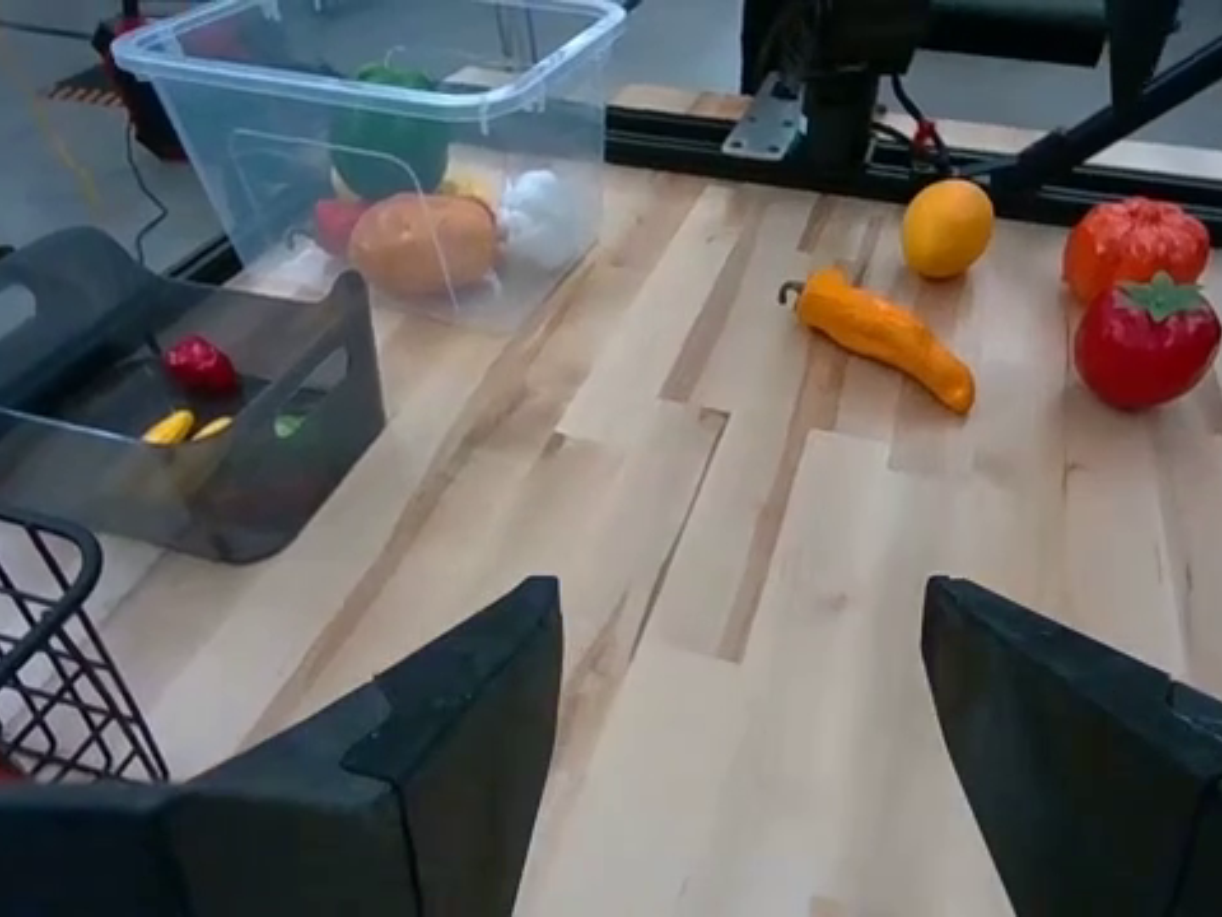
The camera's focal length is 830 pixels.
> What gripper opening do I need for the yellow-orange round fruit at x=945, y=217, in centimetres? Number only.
6
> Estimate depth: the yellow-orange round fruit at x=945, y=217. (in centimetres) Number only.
53
